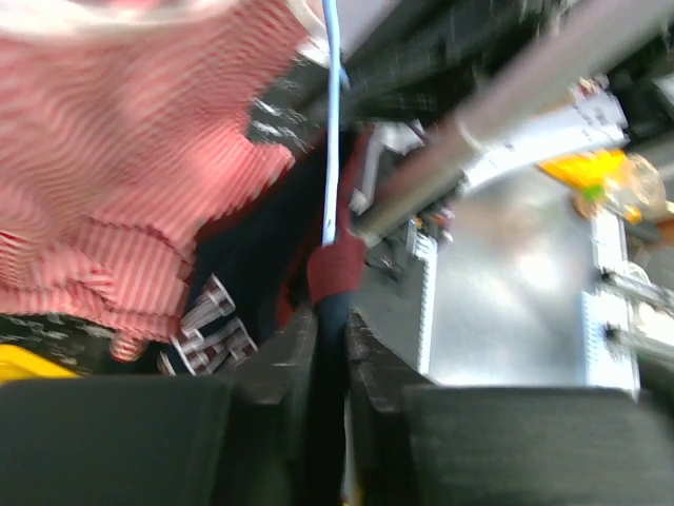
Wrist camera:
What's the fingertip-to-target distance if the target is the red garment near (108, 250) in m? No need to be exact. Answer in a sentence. The Euclidean distance from the gripper fingertips to the red garment near (108, 250) is 0.26 m.
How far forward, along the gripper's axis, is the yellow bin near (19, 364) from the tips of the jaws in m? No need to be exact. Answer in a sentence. The along-axis distance from the fingertips to the yellow bin near (19, 364) works out to 0.07 m.
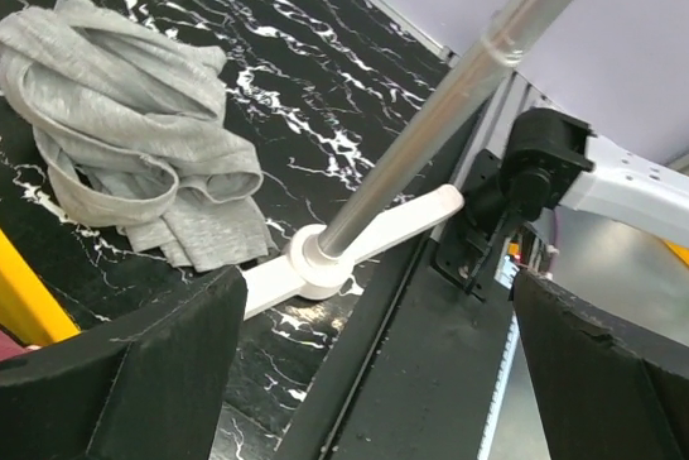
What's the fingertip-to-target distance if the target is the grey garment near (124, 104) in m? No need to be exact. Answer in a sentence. The Euclidean distance from the gripper fingertips to the grey garment near (124, 104) is 0.28 m.
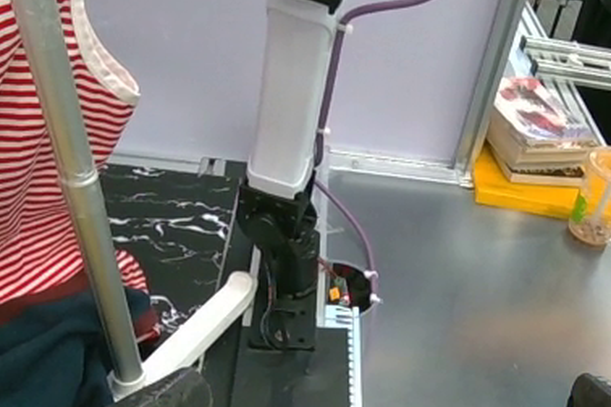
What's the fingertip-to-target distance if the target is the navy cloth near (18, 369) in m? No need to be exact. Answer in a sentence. The Euclidean distance from the gripper fingertips to the navy cloth near (18, 369) is 0.41 m.
